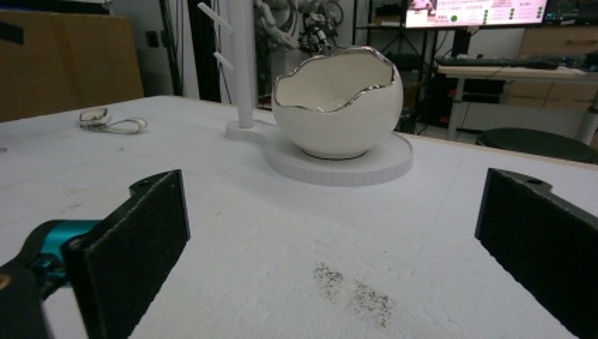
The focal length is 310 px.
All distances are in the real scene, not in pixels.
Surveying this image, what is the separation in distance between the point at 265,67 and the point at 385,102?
2.273m

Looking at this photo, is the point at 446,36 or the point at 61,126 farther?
the point at 446,36

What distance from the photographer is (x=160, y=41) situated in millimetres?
1696

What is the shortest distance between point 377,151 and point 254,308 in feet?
0.744

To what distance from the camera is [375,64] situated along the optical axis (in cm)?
30.4

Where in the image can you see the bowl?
(337,106)

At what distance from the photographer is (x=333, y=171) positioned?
0.286 meters

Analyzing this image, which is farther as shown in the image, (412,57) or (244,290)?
(412,57)

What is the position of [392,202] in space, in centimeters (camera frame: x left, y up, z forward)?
(-8.1, -2.7, 25.9)

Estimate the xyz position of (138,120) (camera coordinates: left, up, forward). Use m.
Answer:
(0.247, 0.077, 0.474)

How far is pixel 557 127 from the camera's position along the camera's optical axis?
1428 millimetres

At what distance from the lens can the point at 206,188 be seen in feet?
0.935

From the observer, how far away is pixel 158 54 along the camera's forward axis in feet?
5.676

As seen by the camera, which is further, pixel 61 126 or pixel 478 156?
pixel 61 126

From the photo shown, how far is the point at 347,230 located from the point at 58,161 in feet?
1.128

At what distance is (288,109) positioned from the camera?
11.38 inches

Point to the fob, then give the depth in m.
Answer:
[95, 117], 0.492 m

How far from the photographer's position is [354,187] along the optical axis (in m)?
0.287

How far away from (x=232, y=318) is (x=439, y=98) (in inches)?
90.72
